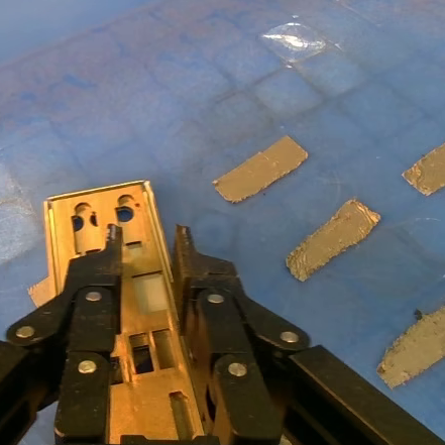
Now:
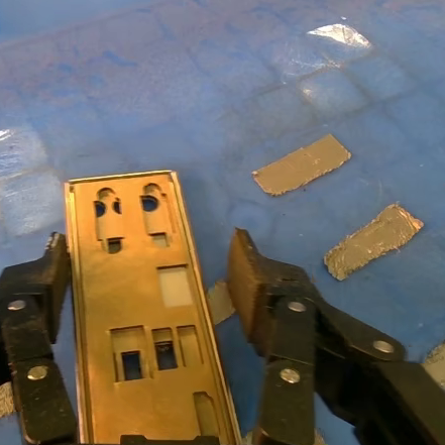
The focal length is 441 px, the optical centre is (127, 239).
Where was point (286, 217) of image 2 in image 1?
[247, 223]
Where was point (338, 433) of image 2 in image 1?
hidden
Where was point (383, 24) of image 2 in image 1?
[335, 19]
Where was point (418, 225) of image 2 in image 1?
[376, 218]
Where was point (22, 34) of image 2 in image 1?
out of view
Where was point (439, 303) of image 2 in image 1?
[399, 294]
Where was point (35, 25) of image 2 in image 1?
out of view
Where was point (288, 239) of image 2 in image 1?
[250, 245]
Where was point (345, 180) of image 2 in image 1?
[303, 180]
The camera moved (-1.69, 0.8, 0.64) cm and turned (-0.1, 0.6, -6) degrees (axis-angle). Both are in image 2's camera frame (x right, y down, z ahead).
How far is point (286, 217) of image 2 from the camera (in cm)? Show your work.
Same point in image 1: (247, 223)
Lens distortion: small
With the camera's turn undone = (247, 223) rotated by (0.1, -0.6, 6) degrees = (243, 235)
Disparity in x = 243 − 286 = -43 px
Pixels from centre = 243 − 127 = 116 px
Depth = (focal length × move right − pixels from centre × move ahead) / disparity = (441 × (-1.69) − 116 × 0.64) / (-43) = (-745.29 − 74.24) / (-43) = -819.53 / (-43) = 19.1 cm
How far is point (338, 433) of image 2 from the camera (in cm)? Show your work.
Same point in image 1: hidden, so can't triangulate
Estimated depth ≈ 14.4 cm
